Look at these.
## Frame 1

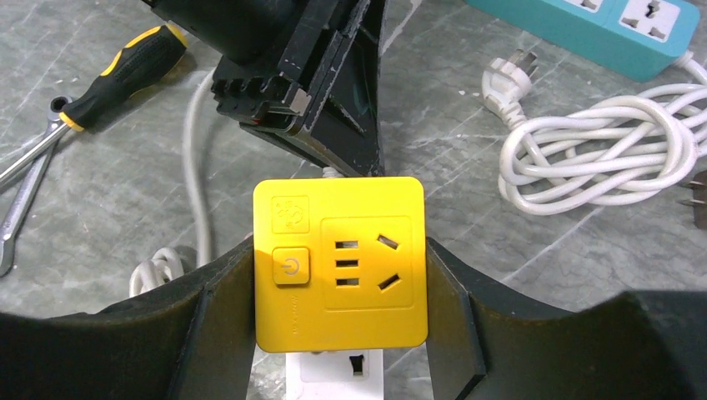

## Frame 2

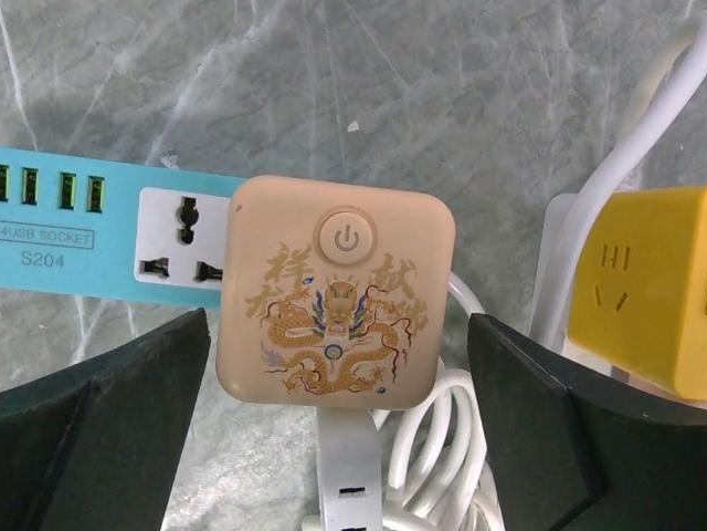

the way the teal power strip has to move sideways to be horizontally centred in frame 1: left.
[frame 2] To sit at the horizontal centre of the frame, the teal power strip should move right.
